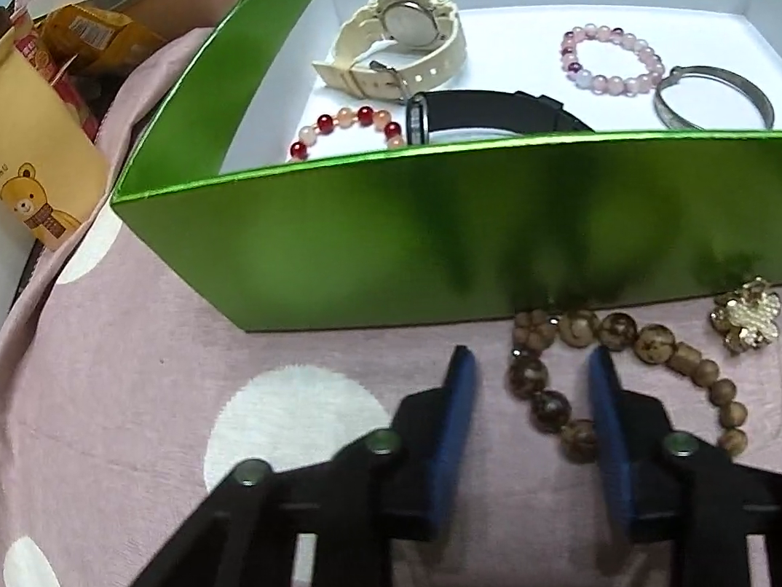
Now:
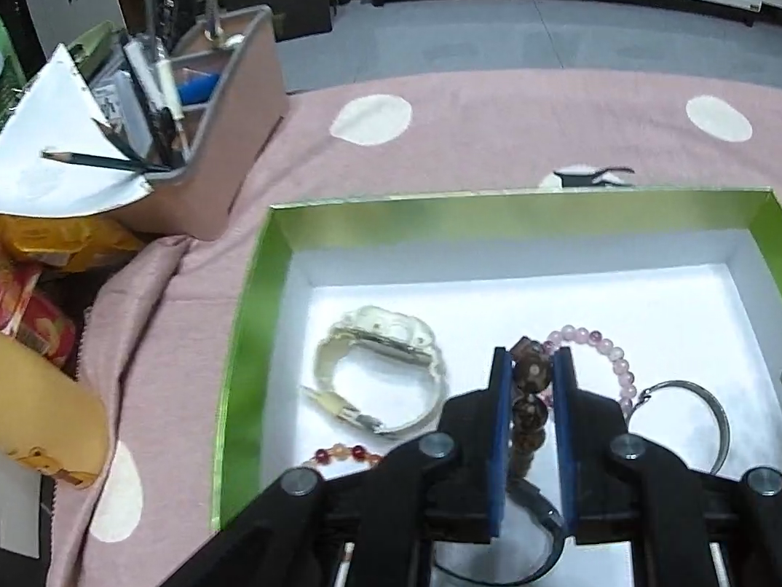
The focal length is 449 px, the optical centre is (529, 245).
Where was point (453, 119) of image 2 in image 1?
out of view
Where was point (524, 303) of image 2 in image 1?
[546, 18]
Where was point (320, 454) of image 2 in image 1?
[323, 120]
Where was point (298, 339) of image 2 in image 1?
[321, 49]
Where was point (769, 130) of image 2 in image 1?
out of view
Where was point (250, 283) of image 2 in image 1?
out of view
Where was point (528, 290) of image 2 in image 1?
[551, 11]
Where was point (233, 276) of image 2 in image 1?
hidden
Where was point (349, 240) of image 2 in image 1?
out of view
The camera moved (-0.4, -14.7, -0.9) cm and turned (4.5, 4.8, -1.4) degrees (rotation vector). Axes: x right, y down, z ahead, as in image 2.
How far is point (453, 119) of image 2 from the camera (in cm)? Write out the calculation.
Match in image 1: out of view, so can't triangulate
Depth by eye ≈ 36.2 cm
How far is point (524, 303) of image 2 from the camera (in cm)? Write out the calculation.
Match in image 1: (546, 18)
Lens distortion: too large to triangulate
Depth by eye ≈ 25.8 cm
